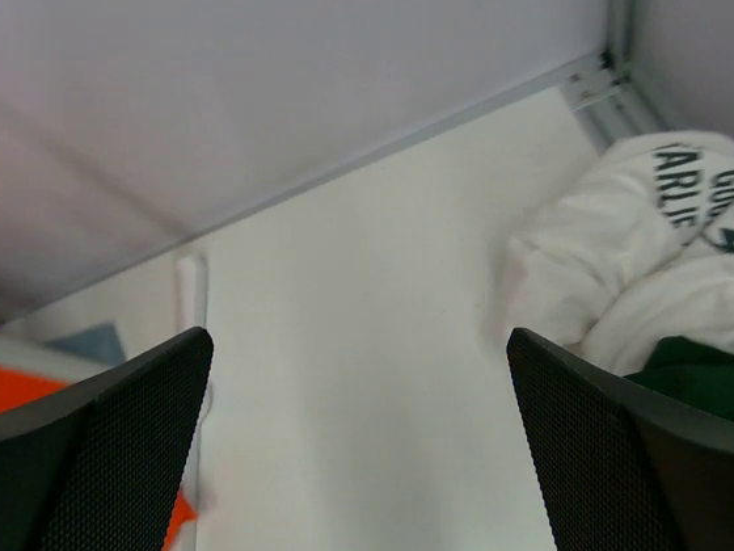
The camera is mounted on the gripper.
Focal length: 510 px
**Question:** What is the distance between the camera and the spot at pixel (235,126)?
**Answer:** Its depth is about 577 millimeters.

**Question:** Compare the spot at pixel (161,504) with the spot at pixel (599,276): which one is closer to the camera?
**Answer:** The spot at pixel (161,504) is closer to the camera.

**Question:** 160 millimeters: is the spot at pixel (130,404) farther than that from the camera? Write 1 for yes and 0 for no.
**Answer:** 0

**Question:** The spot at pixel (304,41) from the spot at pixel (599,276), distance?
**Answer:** Straight line: 355 millimeters.

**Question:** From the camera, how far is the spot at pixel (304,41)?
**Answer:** 509 millimeters from the camera.

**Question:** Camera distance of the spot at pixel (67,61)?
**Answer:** That's 467 millimeters.

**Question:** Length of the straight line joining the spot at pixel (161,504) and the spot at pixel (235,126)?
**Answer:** Approximately 521 millimeters.

